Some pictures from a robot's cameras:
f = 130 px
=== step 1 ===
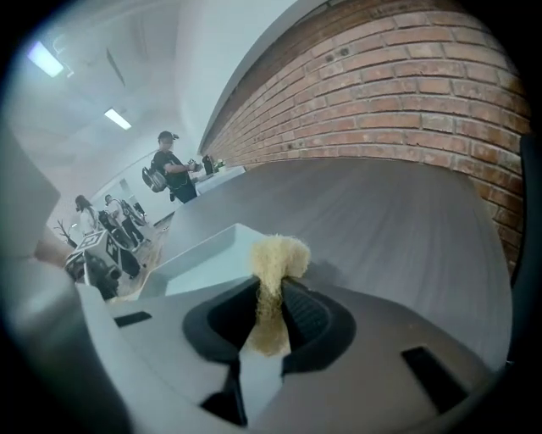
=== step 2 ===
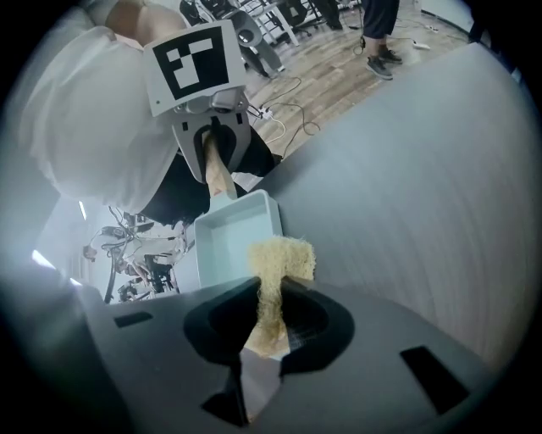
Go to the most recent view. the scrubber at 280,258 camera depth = 11.0 cm.
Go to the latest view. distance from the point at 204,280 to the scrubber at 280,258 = 17.4 cm.
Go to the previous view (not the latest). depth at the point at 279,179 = 52.8 cm.
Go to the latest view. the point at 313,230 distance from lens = 14.5 cm.
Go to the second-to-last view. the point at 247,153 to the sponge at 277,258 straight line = 134.6 cm.
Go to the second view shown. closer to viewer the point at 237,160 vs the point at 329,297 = The point at 329,297.
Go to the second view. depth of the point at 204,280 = 19.9 cm.
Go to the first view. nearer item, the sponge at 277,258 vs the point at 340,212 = The sponge at 277,258.
